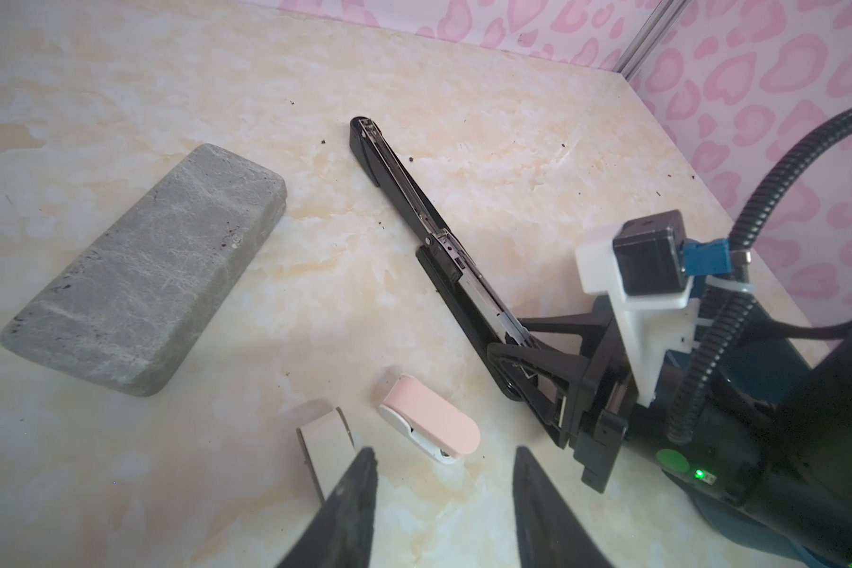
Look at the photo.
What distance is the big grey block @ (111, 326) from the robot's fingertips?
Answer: I'd put it at 0.194 m.
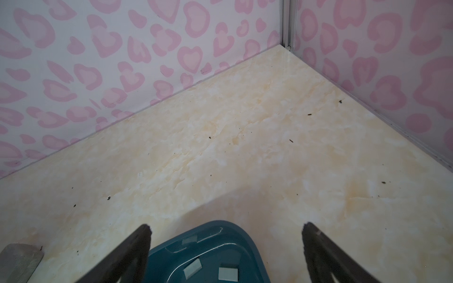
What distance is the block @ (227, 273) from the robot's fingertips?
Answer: I'd put it at 0.159 m.
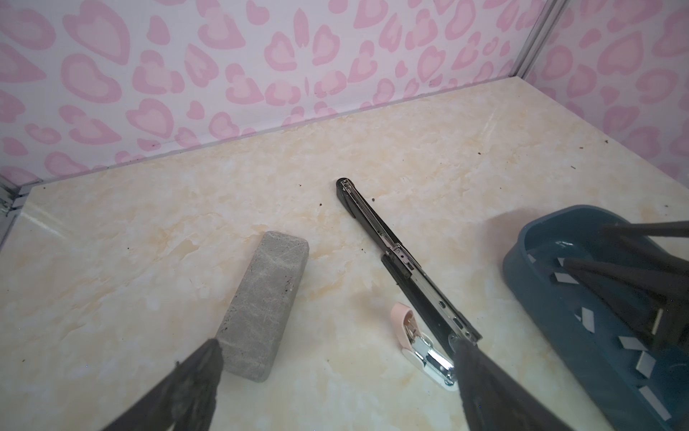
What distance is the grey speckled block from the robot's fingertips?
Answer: I'd put it at 0.210 m.
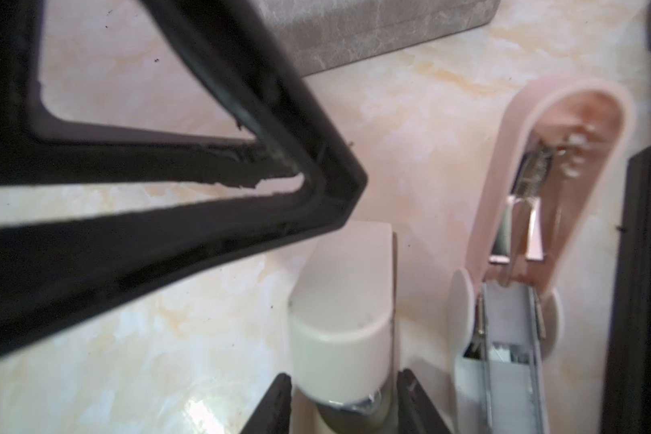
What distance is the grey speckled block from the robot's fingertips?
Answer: I'd put it at 0.174 m.
